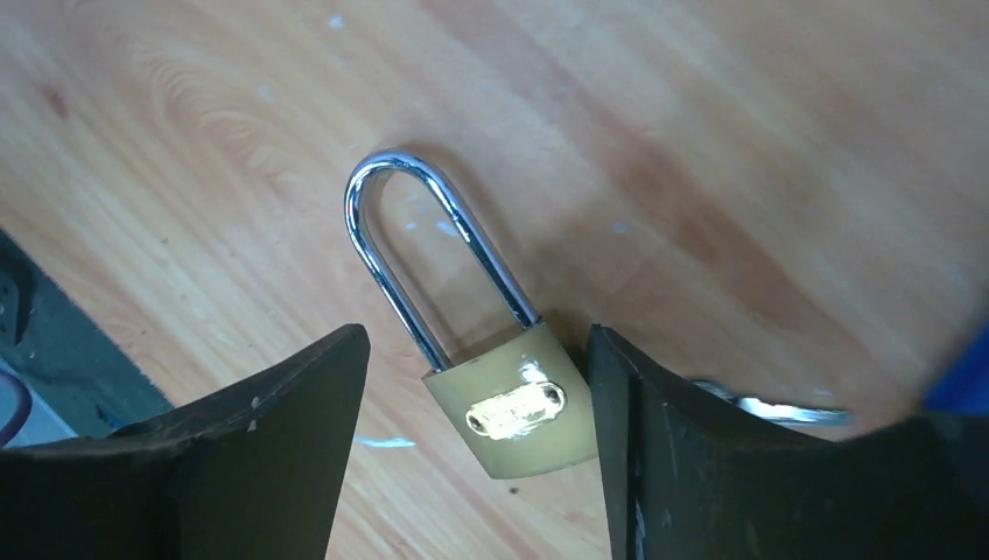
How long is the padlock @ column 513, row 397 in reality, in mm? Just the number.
118
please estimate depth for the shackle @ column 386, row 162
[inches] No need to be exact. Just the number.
6
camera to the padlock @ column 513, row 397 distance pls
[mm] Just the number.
155
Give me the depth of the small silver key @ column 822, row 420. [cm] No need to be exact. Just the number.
13
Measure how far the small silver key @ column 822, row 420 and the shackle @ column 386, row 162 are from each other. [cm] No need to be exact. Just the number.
15
